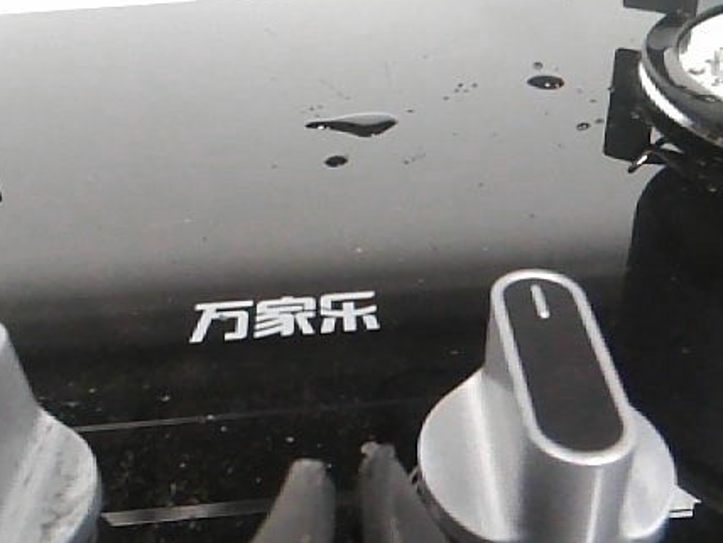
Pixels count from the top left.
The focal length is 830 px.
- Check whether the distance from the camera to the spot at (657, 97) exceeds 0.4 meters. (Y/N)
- N
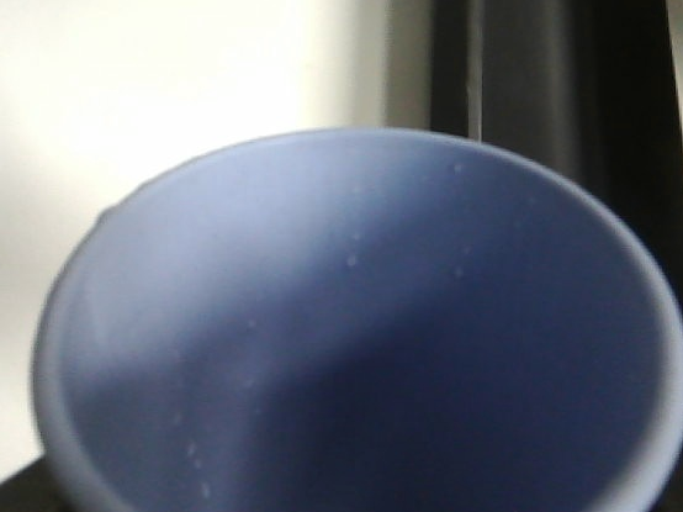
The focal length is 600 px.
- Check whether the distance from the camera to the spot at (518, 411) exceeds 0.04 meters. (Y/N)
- Y
